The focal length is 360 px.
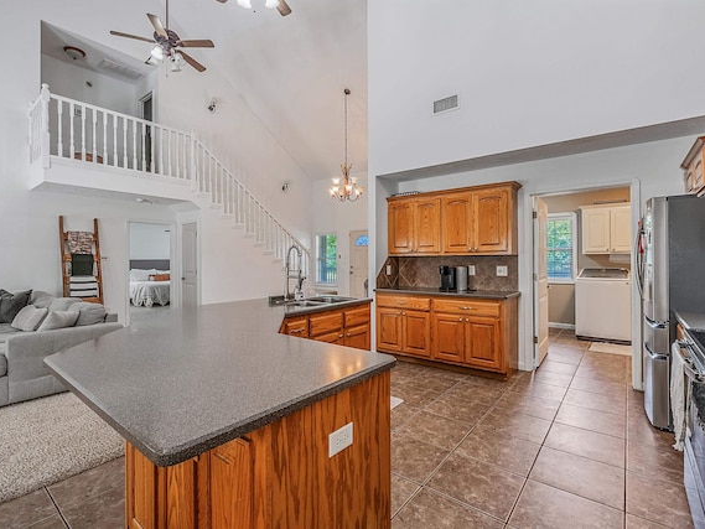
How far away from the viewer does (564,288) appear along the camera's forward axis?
270 inches

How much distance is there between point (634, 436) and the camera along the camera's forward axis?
2.82 meters

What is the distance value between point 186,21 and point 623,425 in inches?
349

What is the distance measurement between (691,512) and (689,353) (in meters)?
0.80

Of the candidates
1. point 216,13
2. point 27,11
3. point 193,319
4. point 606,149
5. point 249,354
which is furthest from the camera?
point 216,13

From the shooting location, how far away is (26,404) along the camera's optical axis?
3289 millimetres

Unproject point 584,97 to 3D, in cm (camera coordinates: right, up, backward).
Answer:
(213, 154, -344)

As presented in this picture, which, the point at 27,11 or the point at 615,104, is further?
the point at 27,11

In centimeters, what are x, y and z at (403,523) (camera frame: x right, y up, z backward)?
(26, -134, -189)

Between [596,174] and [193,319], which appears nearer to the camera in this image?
[193,319]

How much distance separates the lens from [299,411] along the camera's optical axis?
3.62 ft

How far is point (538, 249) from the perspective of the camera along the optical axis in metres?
4.51

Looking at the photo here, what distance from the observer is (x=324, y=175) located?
9.18 m

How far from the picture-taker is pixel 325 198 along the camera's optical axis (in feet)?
30.2

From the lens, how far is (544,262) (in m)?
4.84

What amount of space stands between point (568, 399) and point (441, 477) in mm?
1968

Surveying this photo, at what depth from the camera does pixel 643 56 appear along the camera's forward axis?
3.16m

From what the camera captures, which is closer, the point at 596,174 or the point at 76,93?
the point at 596,174

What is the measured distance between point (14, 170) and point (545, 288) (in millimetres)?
7652

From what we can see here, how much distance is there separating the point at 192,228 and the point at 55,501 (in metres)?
5.23

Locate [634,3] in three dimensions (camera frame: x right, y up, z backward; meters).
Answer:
(2.37, 2.20, -3.14)

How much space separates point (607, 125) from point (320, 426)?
3676 mm

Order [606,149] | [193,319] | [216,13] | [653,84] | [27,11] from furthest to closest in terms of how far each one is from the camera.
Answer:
[216,13] > [27,11] > [606,149] > [653,84] > [193,319]
